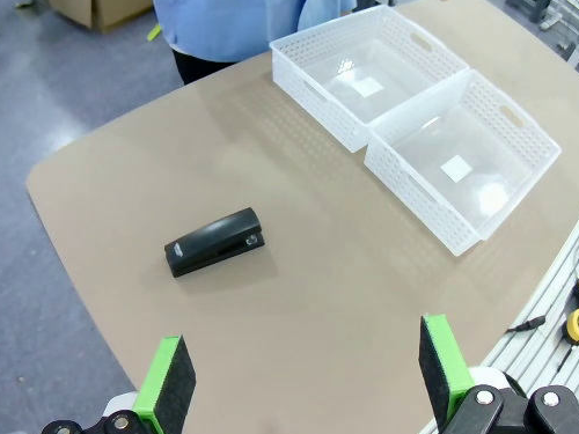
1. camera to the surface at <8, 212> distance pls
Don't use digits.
One hundred forty-seven centimetres
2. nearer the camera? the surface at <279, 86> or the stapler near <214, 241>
The stapler near <214, 241>
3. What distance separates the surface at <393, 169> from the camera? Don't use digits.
Fifty-six centimetres
